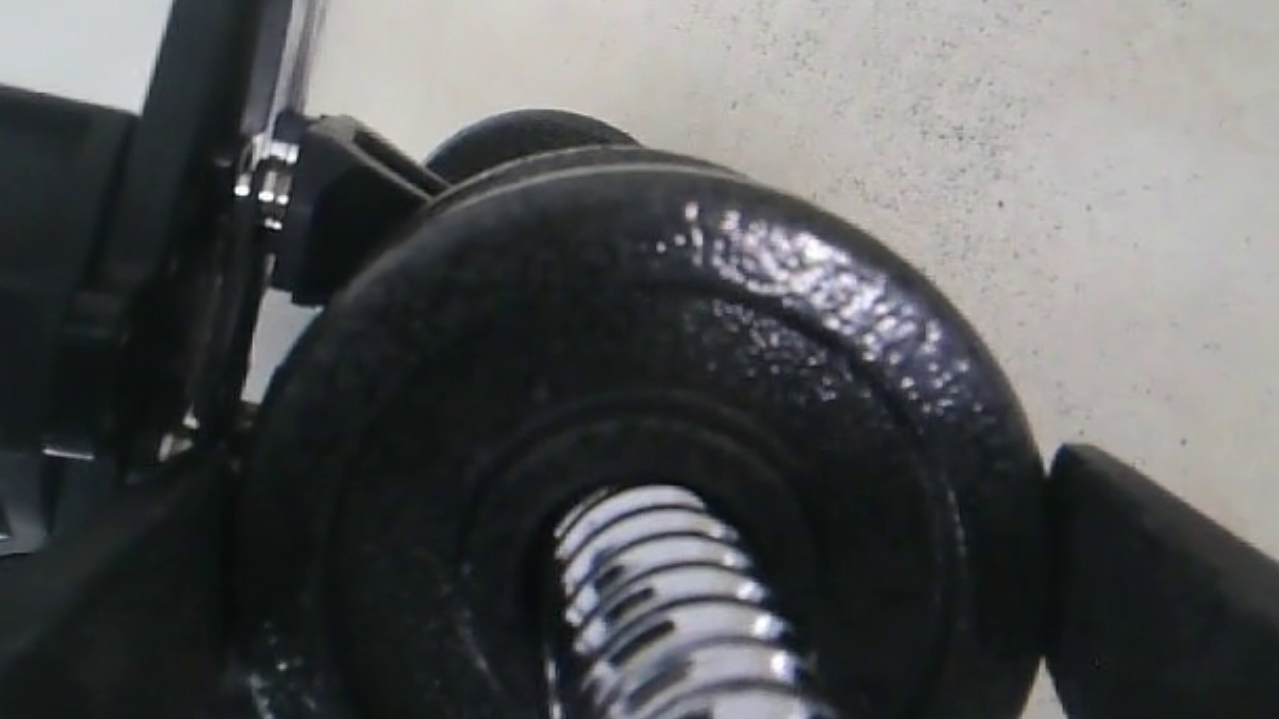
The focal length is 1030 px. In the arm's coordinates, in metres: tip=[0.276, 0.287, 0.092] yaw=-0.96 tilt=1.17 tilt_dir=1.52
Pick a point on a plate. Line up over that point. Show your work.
Plate: pixel (630, 411)
Going straight down, the gripper lands at: (643, 513)
Offset right in the image ≈ 0.013 m
Offset up in the image ≈ 0.010 m
Image right, in the arm's axes = (cos(yaw), sin(yaw)) = (cos(-0.96), sin(-0.96)) = (0.574, -0.819)
Image up, in the arm's axes = (-sin(yaw), cos(yaw)) = (0.819, 0.574)
Move = offset right * image right + offset up * image up = 0.013 * (0.574, -0.819) + 0.010 * (0.819, 0.574) = (0.016, -0.005) m
Goal = tip + move = (0.276, 0.287) + (0.016, -0.005) = (0.292, 0.282) m
Length of the move = sqrt(0.016^2 + (-0.005)^2) = 0.017 m
Lined up already (within 0.02 m)? 0.017 < 0.02, so yes
